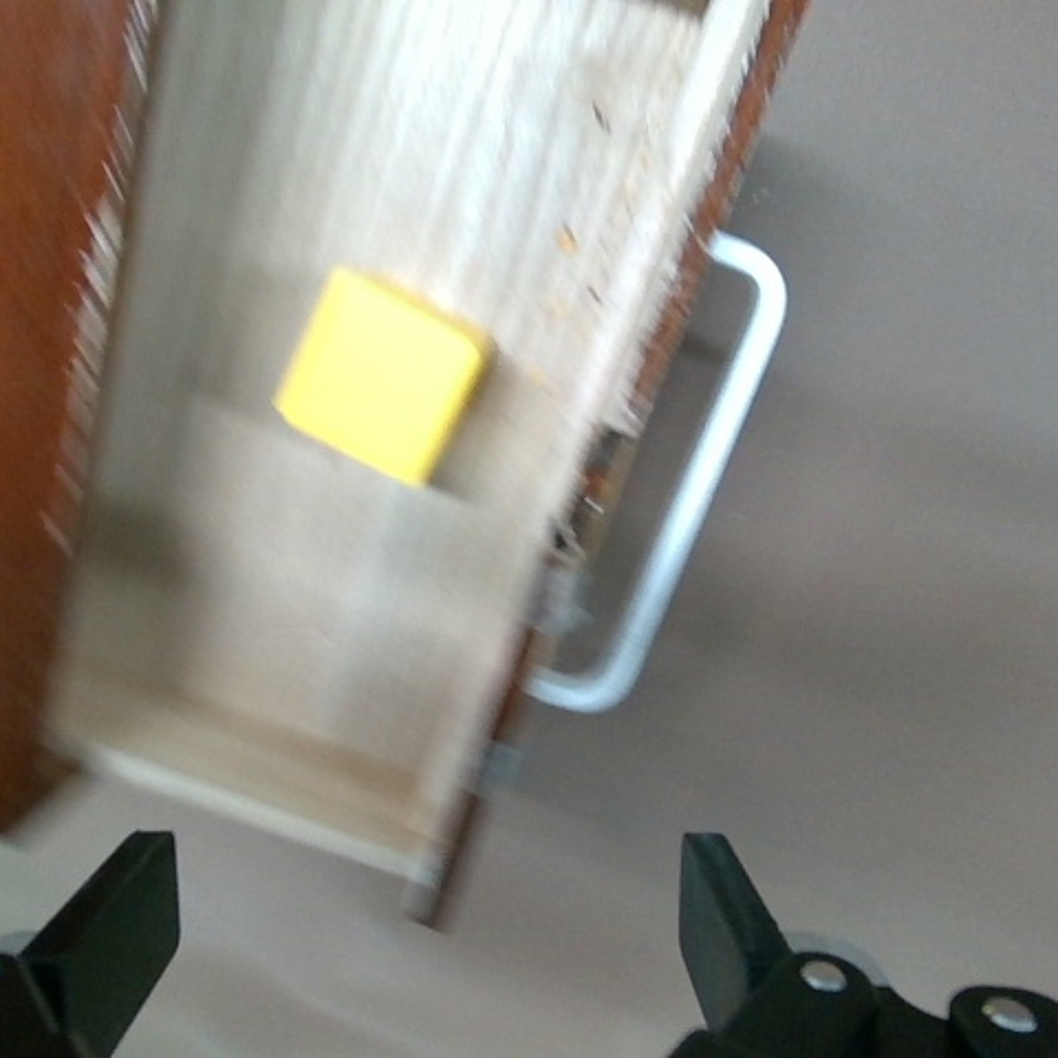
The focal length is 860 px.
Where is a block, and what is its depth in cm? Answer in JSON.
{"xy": [380, 375], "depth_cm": 26.1}
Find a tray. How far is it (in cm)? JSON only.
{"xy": [325, 638], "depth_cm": 34.4}
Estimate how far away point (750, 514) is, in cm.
42.4
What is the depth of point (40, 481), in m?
0.241
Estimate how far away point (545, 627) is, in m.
0.261
